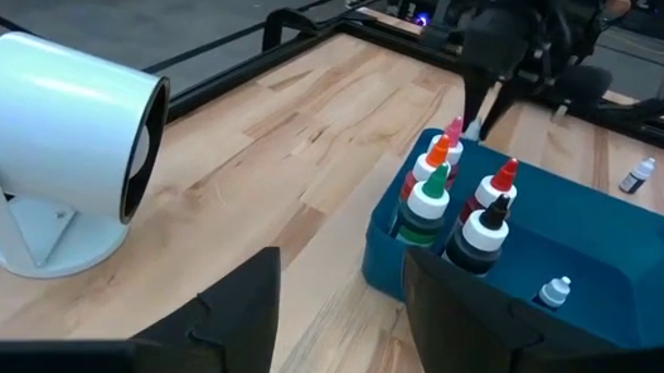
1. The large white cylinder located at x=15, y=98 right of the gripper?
Nope.
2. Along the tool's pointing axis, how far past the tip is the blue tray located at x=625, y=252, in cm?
Around 26.2 centimetres to go.
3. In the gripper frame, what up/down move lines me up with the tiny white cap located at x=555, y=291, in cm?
Move the gripper 12.5 centimetres down.
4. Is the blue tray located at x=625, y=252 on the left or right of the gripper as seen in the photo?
For the blue tray located at x=625, y=252, it's right.
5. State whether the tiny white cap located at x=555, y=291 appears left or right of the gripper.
Right, no doubt.
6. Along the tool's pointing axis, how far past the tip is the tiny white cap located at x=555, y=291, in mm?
179 millimetres.
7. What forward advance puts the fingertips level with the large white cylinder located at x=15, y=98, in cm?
13.4 centimetres ahead.
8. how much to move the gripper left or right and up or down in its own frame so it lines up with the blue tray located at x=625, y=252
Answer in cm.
Move 30.4 centimetres right and 13.5 centimetres down.
